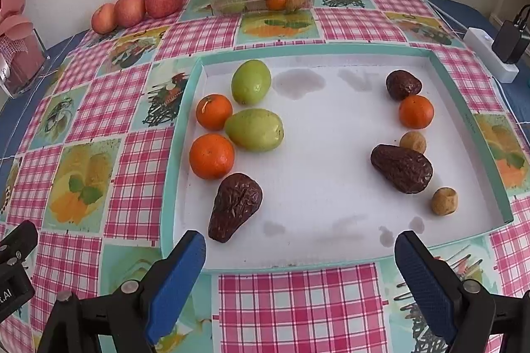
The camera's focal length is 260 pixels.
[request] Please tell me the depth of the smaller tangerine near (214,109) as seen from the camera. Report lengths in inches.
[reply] Approx. 9in.
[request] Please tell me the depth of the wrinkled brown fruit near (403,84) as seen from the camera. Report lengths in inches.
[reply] Approx. 10in.
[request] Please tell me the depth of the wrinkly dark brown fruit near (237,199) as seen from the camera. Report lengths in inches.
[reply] Approx. 7in.
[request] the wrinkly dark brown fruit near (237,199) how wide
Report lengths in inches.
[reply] Approx. 1in.
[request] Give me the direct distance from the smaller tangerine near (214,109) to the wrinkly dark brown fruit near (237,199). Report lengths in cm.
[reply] Approx. 9cm.
